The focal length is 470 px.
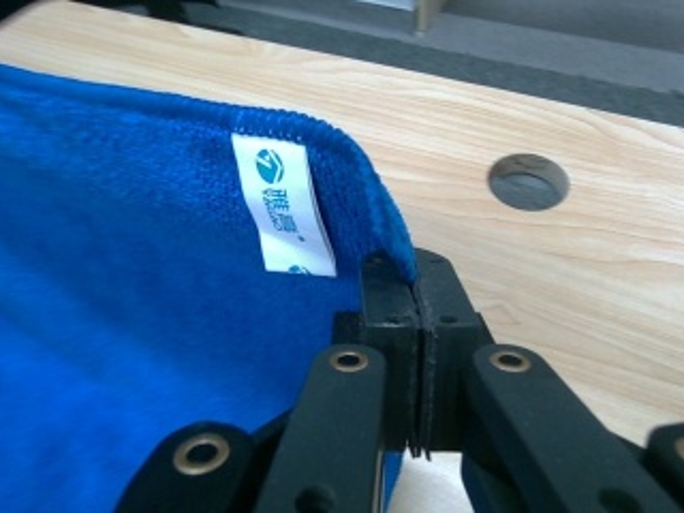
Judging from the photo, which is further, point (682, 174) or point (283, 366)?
point (682, 174)

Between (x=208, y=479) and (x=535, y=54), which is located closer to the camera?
(x=208, y=479)

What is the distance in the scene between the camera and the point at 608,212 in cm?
26.6

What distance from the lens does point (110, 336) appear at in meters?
0.23

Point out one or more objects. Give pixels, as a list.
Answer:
- white label [283,201]

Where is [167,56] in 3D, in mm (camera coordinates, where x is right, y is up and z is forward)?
(-156, 180, 422)

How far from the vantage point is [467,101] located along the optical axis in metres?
0.34

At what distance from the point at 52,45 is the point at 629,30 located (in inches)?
57.83

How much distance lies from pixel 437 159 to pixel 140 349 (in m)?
0.21

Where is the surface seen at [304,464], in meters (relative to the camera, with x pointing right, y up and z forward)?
(-0.004, -0.022, 0.050)

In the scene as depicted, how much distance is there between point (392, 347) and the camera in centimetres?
7.8

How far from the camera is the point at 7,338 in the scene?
235 millimetres

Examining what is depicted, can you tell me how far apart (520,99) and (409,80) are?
0.280 feet

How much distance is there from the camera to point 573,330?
228 mm

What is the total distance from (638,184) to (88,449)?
0.33 m

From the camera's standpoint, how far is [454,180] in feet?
0.97

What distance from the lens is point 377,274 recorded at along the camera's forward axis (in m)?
0.10

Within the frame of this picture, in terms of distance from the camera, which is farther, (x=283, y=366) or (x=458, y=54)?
(x=458, y=54)
